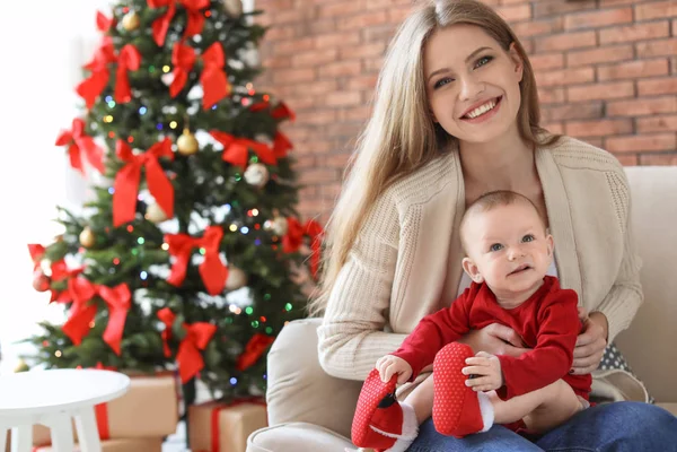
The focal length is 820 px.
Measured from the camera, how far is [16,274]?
10.9 feet

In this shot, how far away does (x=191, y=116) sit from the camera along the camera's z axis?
283cm

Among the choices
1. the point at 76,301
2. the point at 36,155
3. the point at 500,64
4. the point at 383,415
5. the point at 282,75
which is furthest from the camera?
the point at 282,75

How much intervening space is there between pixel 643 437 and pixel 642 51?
8.75ft

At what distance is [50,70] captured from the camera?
3.42 m

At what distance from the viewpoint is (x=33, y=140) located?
3.36 meters

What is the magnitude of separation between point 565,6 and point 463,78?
230 cm

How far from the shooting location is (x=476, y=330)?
5.27ft

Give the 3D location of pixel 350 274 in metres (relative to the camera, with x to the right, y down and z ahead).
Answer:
(0.03, 0.11, 1.82)

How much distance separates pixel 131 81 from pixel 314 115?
6.12 ft

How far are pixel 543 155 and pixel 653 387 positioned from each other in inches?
26.6

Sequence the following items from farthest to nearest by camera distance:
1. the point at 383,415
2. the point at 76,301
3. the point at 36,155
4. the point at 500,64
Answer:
1. the point at 36,155
2. the point at 76,301
3. the point at 500,64
4. the point at 383,415

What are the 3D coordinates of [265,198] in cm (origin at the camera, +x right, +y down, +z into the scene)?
(-25, -10, 288)

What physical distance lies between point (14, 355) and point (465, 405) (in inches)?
106

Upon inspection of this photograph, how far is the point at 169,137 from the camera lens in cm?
287

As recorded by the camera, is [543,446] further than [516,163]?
No

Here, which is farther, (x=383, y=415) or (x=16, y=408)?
(x=16, y=408)

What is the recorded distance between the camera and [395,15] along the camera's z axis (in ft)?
14.0

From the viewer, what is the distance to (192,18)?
2.84m

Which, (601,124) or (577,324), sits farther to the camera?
(601,124)

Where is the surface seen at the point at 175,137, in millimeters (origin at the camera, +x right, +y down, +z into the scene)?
(-568, -309, 2873)

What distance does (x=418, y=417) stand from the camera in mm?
1531

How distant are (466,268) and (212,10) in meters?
1.69
